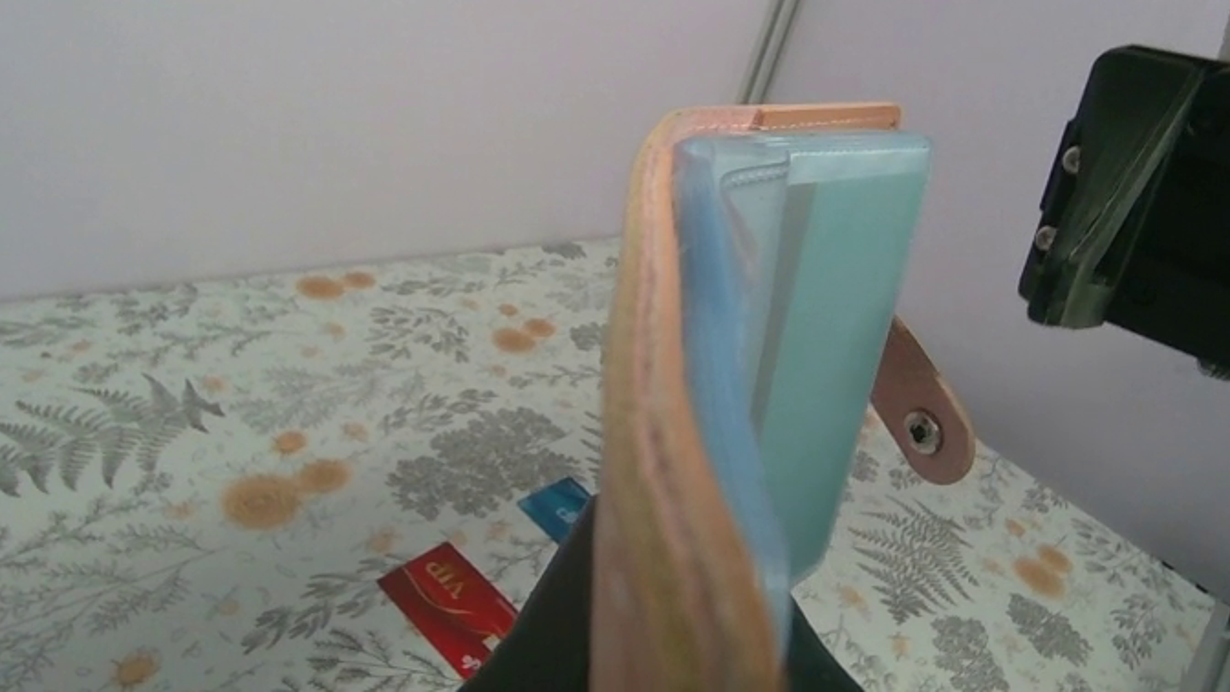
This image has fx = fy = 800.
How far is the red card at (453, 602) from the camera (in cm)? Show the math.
True size ≈ 4.8 cm
Edge pixels: (420, 633), (483, 577)
Size in the image = √((483 − 420)² + (633 − 577)²) = 84 px
Depth = focal length × true size / size in the image = 800 × 4.8 / 84 = 45.7 cm
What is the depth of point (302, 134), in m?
0.67
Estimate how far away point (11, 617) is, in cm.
37.9
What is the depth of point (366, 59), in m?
0.68
